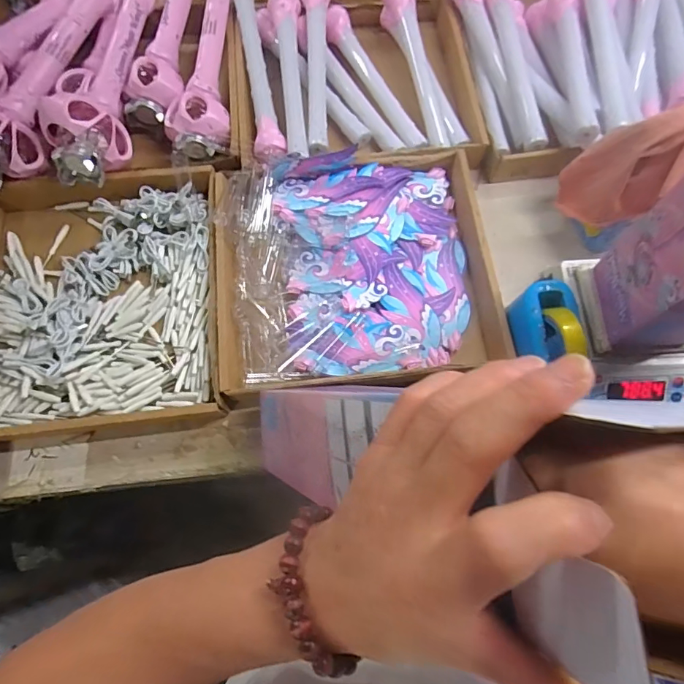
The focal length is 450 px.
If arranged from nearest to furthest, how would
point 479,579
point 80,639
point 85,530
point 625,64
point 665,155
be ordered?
point 479,579 < point 80,639 < point 665,155 < point 625,64 < point 85,530

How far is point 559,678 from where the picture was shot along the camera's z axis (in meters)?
0.153

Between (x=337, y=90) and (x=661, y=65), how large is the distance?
1.726 feet

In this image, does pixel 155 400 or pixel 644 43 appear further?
pixel 644 43

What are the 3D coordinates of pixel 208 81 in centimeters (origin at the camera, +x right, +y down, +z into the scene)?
(-21.5, -41.9, 72.7)

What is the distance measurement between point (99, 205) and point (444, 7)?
0.696 metres

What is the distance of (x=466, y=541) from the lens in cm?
13.4

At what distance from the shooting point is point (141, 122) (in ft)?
2.454

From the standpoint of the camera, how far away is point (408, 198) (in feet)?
2.271

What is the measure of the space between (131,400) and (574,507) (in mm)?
574

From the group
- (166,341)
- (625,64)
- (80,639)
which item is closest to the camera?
(80,639)

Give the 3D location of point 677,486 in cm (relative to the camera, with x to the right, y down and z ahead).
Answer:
(11.7, 5.0, 15.8)

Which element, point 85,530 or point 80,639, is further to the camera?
point 85,530

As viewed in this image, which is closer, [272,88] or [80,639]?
[80,639]

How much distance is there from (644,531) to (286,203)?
61.0 centimetres

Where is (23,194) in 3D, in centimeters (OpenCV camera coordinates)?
(-48.9, -22.7, 69.1)

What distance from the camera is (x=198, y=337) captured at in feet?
2.063

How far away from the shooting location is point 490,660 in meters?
0.160

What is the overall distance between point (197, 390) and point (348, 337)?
21.3 cm

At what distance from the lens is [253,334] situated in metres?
0.632

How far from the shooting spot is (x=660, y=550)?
15.0 cm

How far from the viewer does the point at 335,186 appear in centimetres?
66.8

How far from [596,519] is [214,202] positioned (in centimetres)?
65.8
